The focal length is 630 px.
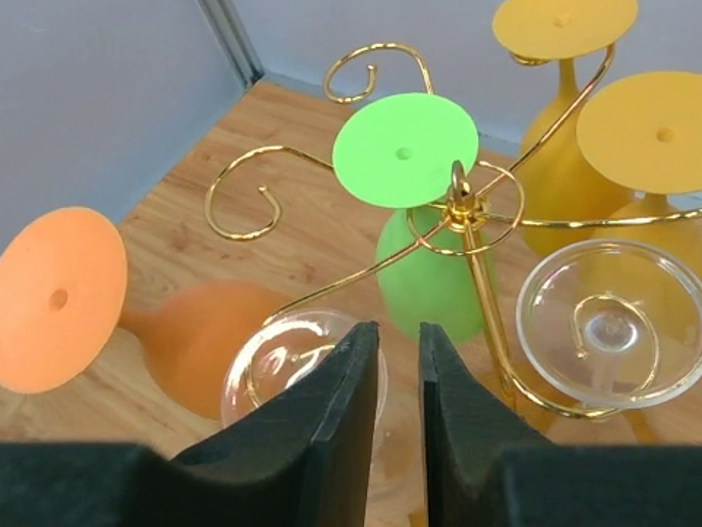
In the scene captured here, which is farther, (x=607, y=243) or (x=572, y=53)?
(x=572, y=53)

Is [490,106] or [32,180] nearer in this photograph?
[490,106]

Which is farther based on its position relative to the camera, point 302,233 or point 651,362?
point 302,233

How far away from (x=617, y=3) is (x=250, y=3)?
0.646 metres

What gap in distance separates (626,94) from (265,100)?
698mm

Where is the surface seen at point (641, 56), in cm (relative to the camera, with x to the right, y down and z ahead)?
(27.0, -19.3, 55.4)

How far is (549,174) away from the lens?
1.085ft

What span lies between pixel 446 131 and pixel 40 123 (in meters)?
0.623

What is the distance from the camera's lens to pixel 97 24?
785mm

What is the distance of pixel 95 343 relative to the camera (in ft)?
0.803

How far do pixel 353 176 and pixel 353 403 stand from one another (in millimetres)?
220

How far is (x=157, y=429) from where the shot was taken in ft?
2.136

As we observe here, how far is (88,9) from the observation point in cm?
77.1

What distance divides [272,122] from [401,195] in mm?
610

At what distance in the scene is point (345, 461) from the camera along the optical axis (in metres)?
0.096

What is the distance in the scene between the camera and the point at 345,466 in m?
0.096

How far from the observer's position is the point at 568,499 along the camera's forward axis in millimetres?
31

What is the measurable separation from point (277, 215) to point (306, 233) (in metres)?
0.053

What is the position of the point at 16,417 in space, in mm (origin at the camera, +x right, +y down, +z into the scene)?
(-350, 163, 708)

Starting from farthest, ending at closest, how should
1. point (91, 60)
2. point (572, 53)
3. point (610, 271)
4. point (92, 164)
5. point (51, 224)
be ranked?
point (92, 164) → point (91, 60) → point (572, 53) → point (51, 224) → point (610, 271)

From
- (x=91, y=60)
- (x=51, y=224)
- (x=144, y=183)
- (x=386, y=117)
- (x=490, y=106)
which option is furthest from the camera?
(x=144, y=183)

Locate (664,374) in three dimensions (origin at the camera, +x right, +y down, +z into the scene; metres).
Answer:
(0.110, 0.039, 0.209)

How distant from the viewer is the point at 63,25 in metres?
0.757
